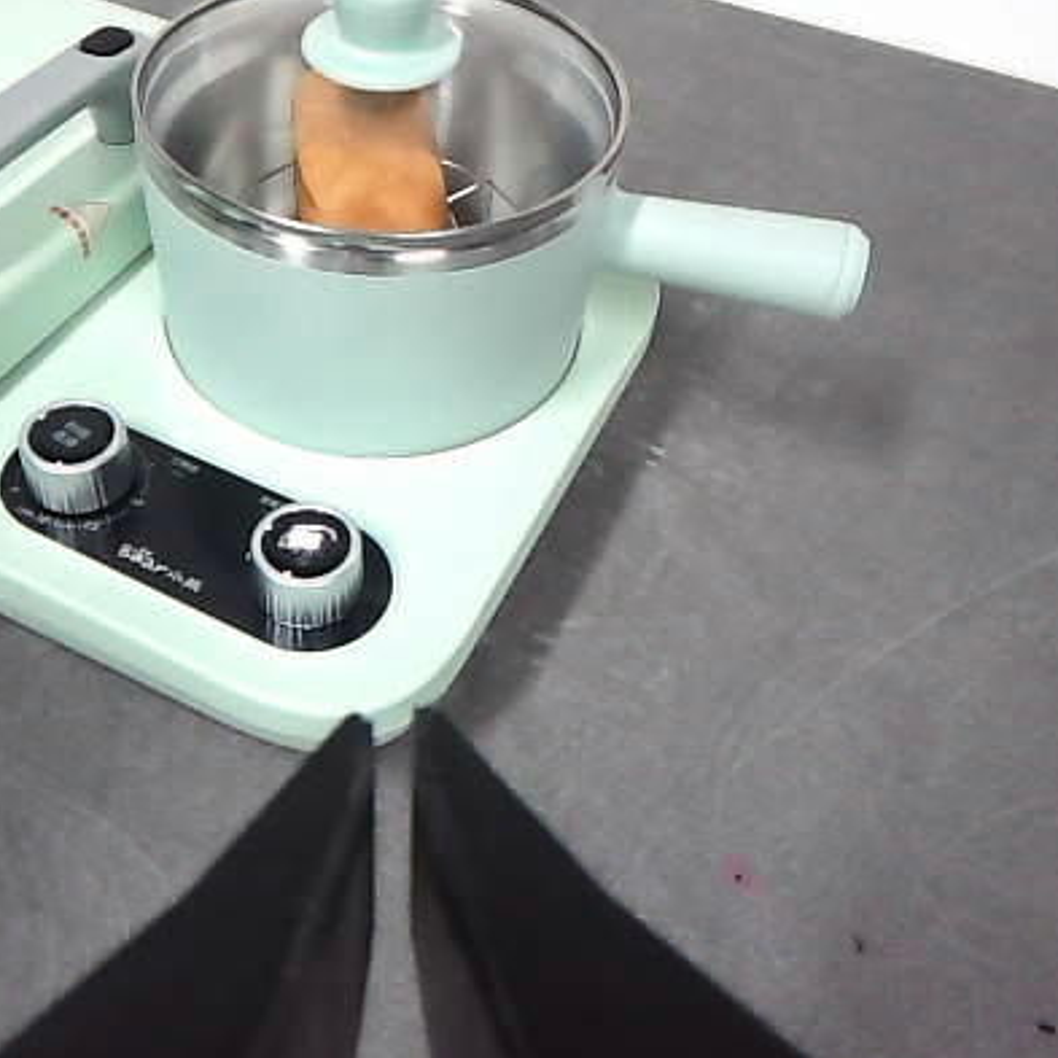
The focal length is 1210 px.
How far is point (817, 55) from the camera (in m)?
0.699
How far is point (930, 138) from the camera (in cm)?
64.4
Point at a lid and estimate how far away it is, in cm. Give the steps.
Location: (389, 65)
Endpoints: (135, 109), (625, 109)
Apparent span = 625 − 135 = 490 px
Physical span ≈ 15.6 cm
Depth = focal length × physical span / apparent span = 1210 × 15.6 / 490 = 38.5 cm
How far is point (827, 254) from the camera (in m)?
0.381
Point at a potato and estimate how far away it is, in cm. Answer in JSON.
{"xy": [367, 160], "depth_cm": 38.2}
